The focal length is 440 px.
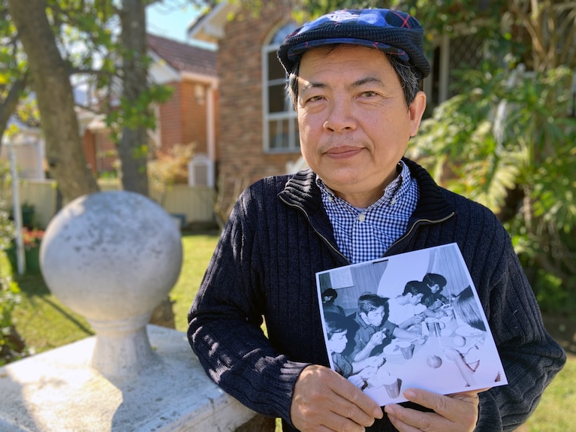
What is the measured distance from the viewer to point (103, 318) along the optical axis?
1.62m

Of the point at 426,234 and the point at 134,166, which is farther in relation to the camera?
the point at 134,166

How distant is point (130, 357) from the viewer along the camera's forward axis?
1.62 metres

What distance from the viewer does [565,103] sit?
4.56 meters

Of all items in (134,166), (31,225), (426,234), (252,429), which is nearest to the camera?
(426,234)

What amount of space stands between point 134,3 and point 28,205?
1144 centimetres

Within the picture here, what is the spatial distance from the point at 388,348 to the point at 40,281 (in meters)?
7.26

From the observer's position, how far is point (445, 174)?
19.2 feet

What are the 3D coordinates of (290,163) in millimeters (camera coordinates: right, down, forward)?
(48, -1097, 9203)

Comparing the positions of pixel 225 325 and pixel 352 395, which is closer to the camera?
pixel 352 395

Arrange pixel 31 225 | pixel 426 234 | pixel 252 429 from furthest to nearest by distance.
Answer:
pixel 31 225, pixel 252 429, pixel 426 234

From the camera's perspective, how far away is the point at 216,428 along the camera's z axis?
131 cm

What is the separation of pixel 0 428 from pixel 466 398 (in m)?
1.25

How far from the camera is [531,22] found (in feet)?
16.8

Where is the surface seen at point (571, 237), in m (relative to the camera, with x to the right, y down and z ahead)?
(3.70, 0.28, 5.73)

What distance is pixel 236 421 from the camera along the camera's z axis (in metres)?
1.36

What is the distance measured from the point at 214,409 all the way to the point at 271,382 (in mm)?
308

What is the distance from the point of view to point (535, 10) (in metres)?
4.64

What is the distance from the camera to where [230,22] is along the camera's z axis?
34.5ft

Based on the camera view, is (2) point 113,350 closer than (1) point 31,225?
Yes

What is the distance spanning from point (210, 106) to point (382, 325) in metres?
13.6

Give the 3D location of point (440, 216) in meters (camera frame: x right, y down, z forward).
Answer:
(0.41, 0.00, 1.19)

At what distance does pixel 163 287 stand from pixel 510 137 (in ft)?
12.7
